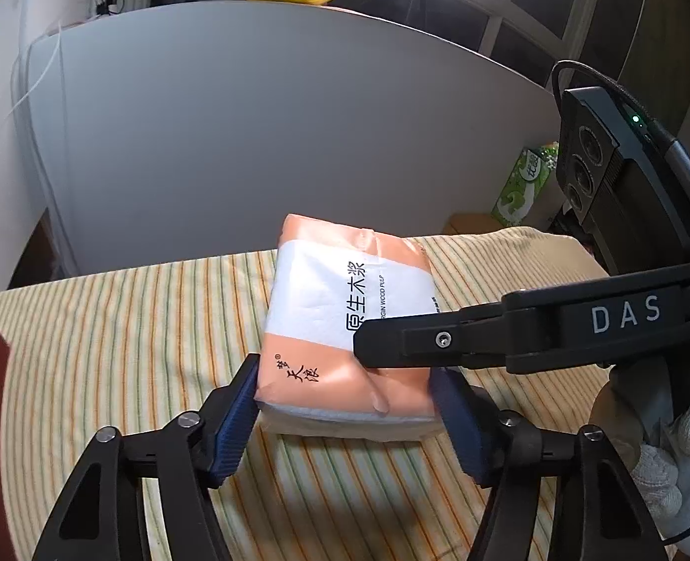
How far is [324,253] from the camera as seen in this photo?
0.493 feet

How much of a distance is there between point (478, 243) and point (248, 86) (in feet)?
1.38

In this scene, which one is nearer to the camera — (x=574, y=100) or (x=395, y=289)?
(x=574, y=100)

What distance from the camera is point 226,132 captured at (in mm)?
453

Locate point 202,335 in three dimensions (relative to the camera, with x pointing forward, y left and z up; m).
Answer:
(0.163, 0.083, -0.032)

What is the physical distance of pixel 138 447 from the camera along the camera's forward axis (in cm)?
6.2

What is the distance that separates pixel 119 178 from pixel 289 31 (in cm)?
38.7

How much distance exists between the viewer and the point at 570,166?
86 millimetres

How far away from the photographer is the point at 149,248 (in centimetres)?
55.4

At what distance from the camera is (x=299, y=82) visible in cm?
43.2

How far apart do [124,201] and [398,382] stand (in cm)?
59.1

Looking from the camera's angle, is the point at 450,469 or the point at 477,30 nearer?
the point at 450,469

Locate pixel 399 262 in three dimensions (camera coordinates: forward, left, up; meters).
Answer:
(0.158, -0.029, 0.009)

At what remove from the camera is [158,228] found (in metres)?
0.53

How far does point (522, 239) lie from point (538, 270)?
5.0 centimetres

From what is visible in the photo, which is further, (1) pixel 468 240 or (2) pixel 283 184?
(2) pixel 283 184

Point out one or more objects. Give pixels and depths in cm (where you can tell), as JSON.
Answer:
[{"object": "tissue pack", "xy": [351, 326]}, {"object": "striped cloth", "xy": [107, 346], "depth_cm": 14.1}]

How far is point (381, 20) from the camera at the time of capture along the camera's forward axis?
381 millimetres
